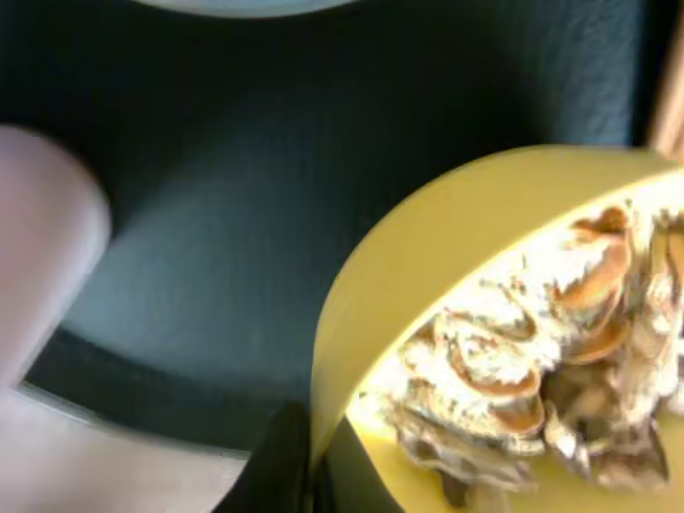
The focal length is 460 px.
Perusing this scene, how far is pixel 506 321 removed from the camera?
0.361 feet

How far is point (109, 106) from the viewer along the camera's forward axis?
0.457 feet

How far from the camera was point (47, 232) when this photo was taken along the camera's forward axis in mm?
118

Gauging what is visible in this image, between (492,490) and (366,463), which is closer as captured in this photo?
(366,463)

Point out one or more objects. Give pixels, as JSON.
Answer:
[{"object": "round yellow bowl", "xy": [429, 227]}]

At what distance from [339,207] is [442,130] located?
3.9 cm

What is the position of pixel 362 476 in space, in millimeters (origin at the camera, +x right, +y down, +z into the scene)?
(3, 30, 63)

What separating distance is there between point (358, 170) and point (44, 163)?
0.094m

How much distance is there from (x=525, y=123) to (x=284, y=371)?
127 millimetres

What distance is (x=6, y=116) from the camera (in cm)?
14.2

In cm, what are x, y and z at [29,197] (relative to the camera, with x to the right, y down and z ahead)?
(-8.3, -1.6, 11.6)

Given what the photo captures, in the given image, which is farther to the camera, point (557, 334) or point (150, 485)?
point (150, 485)

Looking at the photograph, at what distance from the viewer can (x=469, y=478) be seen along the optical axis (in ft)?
0.407

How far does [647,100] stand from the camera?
0.131 meters

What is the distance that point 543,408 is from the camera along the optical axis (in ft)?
0.391

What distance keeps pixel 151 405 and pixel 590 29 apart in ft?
0.673

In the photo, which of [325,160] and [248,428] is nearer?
[325,160]

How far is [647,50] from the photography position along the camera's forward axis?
0.411 ft
